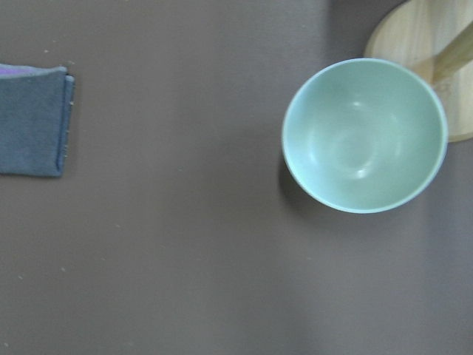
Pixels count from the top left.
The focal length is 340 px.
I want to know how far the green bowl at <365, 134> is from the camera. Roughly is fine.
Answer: Along the camera's viewing axis, the green bowl at <365, 134> is 34 centimetres out.
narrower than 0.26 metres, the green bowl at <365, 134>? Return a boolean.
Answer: true
